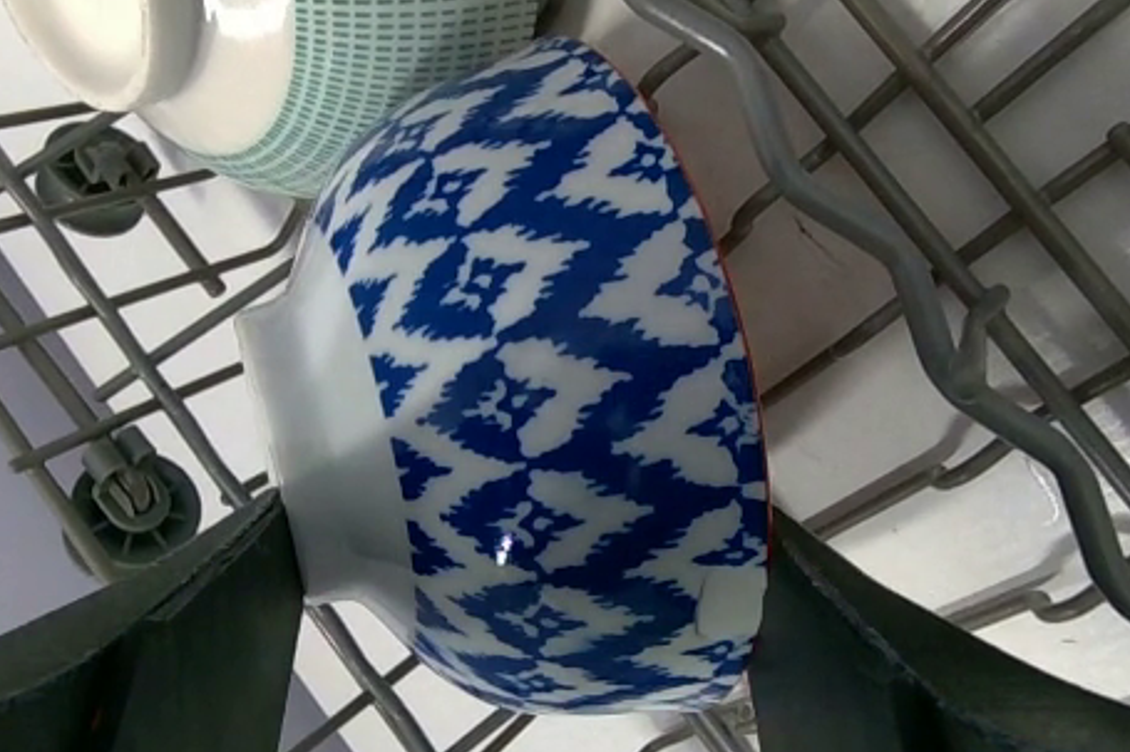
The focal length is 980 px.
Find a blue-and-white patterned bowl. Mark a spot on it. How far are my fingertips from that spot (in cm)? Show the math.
Where the fingertips would meet: at (531, 519), depth ≈ 14.9 cm
Blue-and-white patterned bowl: at (500, 366), depth ≈ 11.0 cm
Forward = object depth - fingertip depth = 11.0 - 14.9 = -3.9 cm
Right of the fingertips ≈ -0.2 cm
Down from the fingertips ≈ -2.2 cm
Straight-line distance = √(forward² + right² + down²) = √((-3.9)² + (-0.2)² + (-2.2)²) = 4.5 cm
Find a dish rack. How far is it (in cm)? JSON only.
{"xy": [122, 514], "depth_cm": 22.5}
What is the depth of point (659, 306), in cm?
10.9
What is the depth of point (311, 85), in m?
0.166
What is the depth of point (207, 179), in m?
0.289
